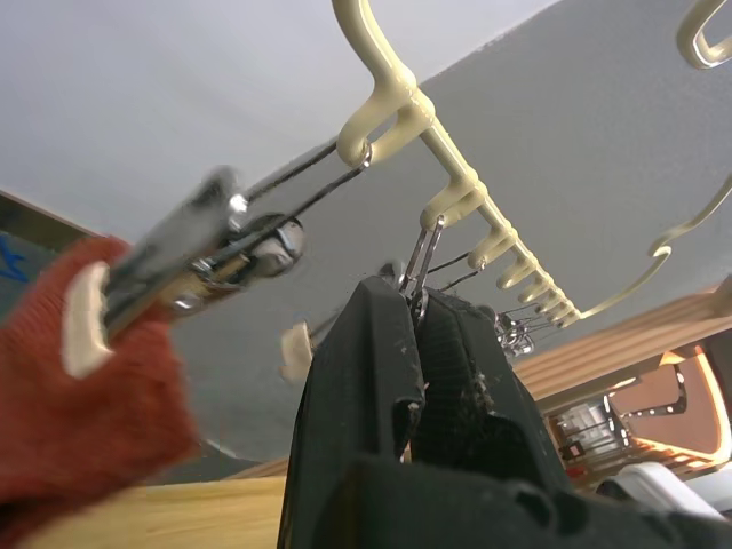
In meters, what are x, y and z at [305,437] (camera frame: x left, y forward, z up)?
(0.008, 0.065, -0.024)

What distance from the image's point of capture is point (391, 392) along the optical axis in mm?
64

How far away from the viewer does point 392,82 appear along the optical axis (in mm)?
105

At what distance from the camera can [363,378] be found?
67 mm

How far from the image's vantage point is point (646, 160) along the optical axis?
2.068 ft

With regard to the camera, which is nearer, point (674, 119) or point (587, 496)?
point (587, 496)

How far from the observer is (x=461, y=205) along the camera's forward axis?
15.8 centimetres

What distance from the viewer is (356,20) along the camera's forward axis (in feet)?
0.348

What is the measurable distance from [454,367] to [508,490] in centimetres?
2.4

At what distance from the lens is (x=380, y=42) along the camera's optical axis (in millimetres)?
103

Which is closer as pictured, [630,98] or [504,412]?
[504,412]

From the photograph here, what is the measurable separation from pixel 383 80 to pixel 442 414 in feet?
0.251

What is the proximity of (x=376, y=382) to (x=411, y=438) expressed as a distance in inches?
0.58

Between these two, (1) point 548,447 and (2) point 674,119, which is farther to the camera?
(2) point 674,119

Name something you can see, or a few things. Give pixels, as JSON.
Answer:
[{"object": "rust red sock", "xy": [80, 396]}]

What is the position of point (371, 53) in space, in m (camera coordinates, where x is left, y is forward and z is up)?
(-0.002, 0.102, 0.051)

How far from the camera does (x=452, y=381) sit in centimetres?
7.1

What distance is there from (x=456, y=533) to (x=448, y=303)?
0.155ft
